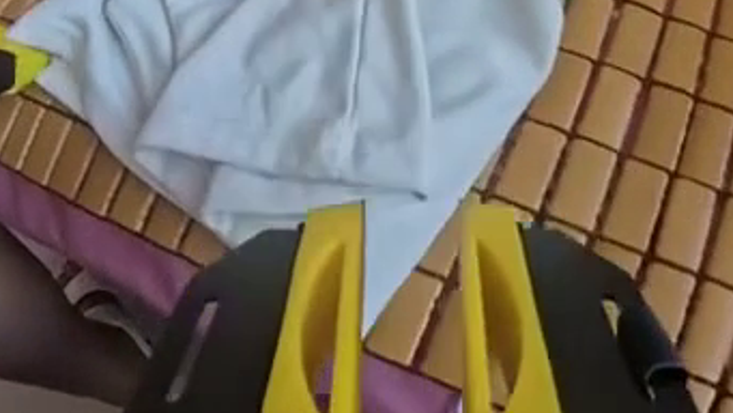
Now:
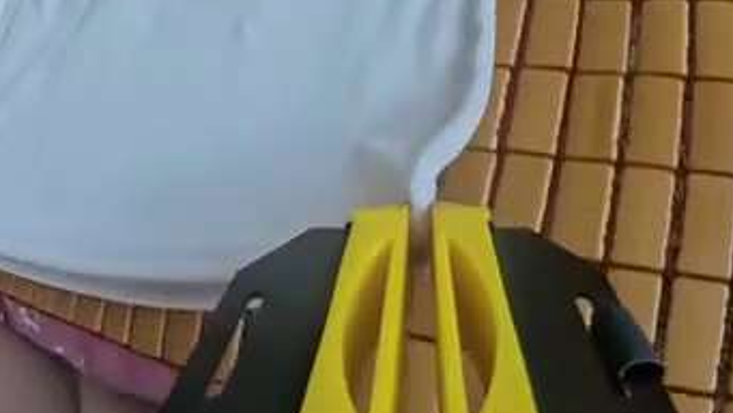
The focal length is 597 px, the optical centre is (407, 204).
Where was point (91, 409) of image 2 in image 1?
out of view
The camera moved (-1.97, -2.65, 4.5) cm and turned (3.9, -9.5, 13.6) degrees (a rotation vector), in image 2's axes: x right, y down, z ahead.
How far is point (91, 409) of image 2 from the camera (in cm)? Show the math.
Same point in image 1: out of view, so can't triangulate
Estimated depth ~ 45.5 cm
